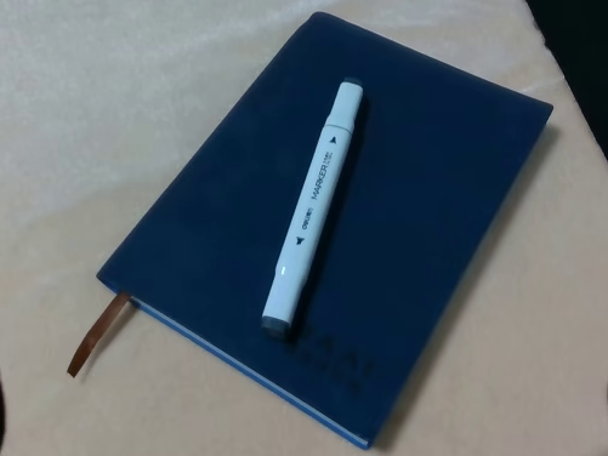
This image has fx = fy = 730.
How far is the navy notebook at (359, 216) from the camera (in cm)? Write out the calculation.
Real size ≈ 15.0 cm
Endpoints: (217, 126), (459, 279)
Size in the image = √((459 − 217)² + (279 − 126)²) = 286 px
Depth = focal length × real size / size in the image = 730 × 15.0 / 286 = 38.3 cm
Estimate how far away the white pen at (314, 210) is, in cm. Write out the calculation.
Real size ≈ 1.6 cm
Endpoints: (296, 204), (327, 214)
Size in the image = √((327 − 296)² + (214 − 204)²) = 33 px
Depth = focal length × real size / size in the image = 730 × 1.6 / 33 = 35.4 cm
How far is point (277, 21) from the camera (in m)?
0.45
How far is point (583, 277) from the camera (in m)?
0.36
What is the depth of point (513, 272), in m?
0.37
